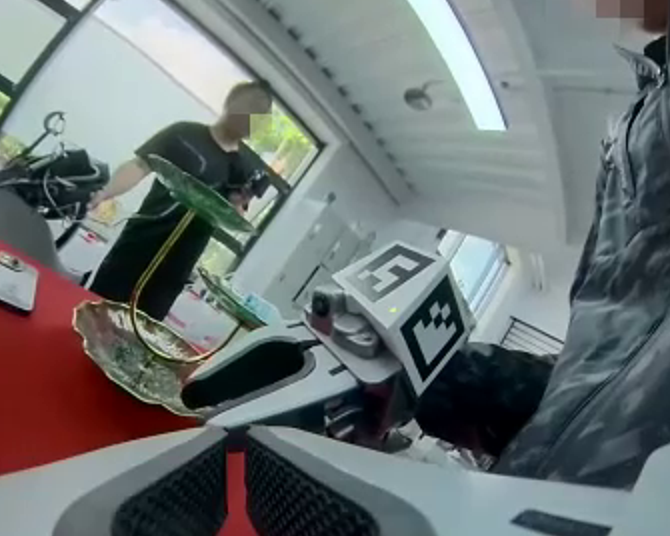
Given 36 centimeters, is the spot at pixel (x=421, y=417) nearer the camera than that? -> Yes.
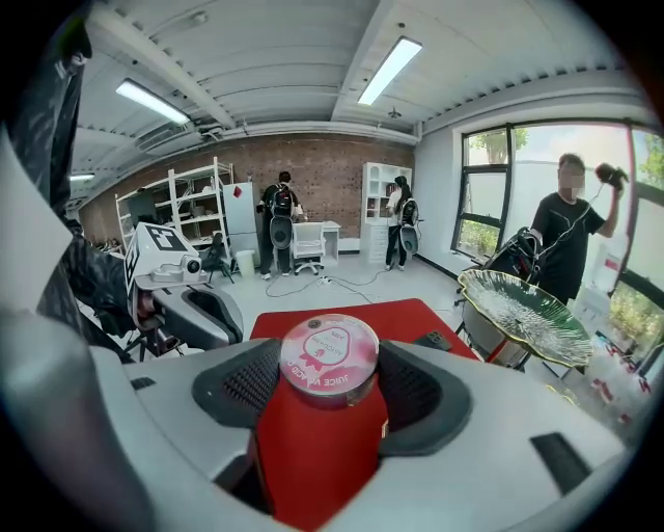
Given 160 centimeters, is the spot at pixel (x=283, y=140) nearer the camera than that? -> No.
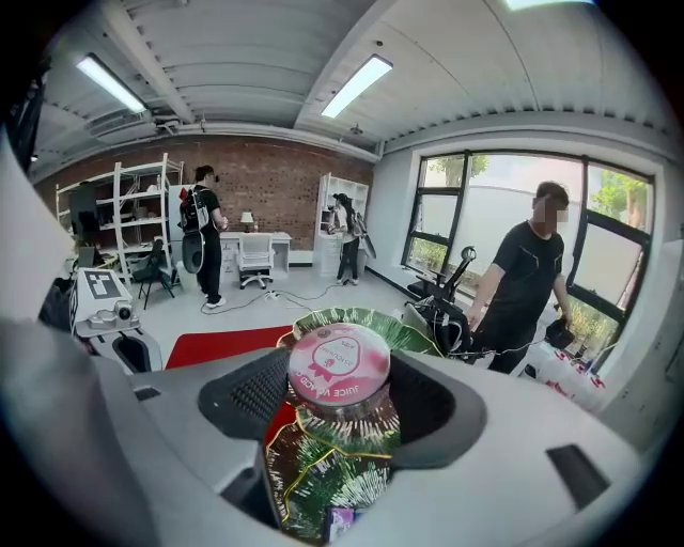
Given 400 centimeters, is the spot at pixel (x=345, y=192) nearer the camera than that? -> Yes.
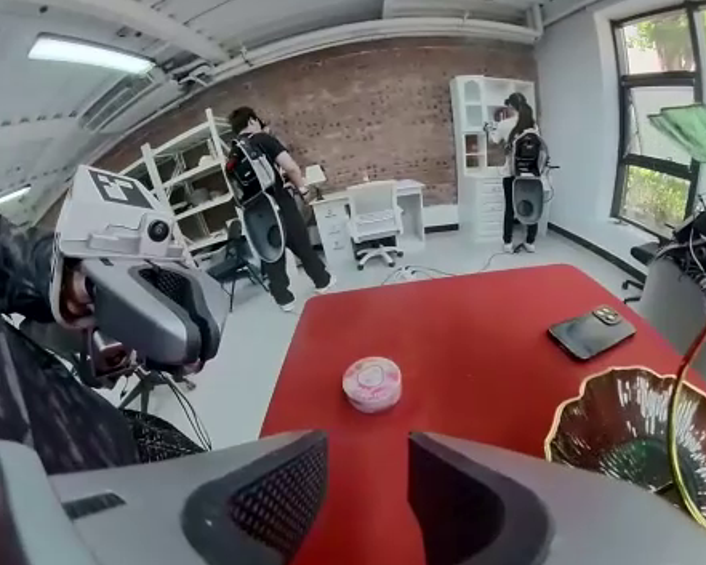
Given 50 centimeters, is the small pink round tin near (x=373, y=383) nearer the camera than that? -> Yes.
